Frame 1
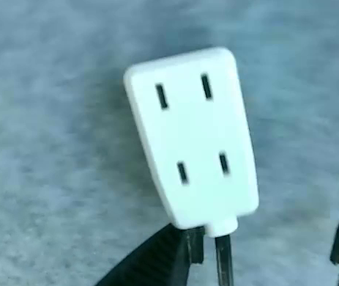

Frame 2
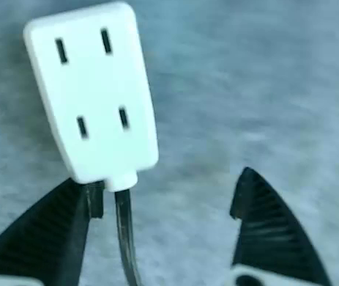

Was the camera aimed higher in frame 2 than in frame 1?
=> no
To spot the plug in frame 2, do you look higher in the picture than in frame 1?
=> yes
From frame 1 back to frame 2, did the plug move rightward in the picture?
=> no
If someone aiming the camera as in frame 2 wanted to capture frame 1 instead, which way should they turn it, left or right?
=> left
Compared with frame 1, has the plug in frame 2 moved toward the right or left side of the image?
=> left
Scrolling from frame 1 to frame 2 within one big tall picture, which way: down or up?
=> down
